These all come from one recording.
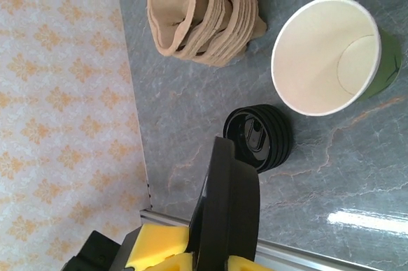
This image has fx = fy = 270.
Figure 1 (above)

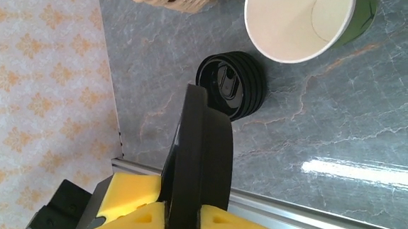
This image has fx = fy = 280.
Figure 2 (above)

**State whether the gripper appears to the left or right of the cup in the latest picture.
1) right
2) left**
2) left

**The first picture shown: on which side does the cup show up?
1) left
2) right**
2) right

